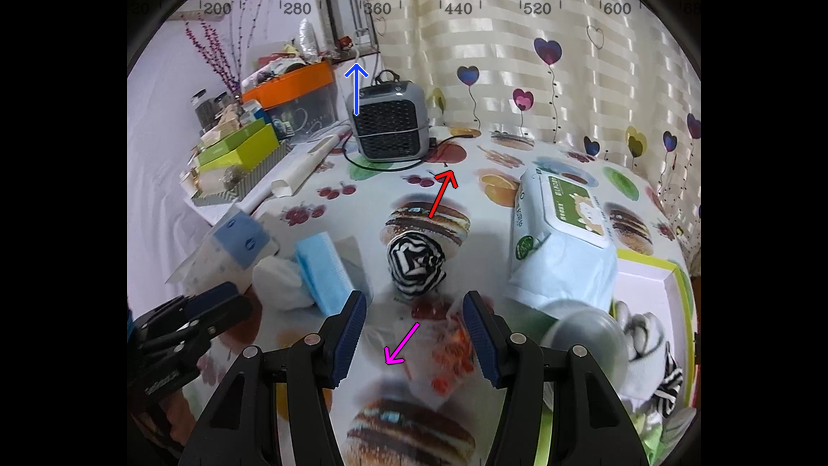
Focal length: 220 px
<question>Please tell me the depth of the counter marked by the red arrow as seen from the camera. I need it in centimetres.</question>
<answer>It's about 31.3cm away.</answer>
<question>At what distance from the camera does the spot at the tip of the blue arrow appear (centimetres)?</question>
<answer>45.4cm, roughly.</answer>
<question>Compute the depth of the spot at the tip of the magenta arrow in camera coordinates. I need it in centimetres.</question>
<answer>The depth is 15.3cm.</answer>
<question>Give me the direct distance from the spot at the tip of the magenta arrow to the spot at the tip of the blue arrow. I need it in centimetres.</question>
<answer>~67.0cm</answer>
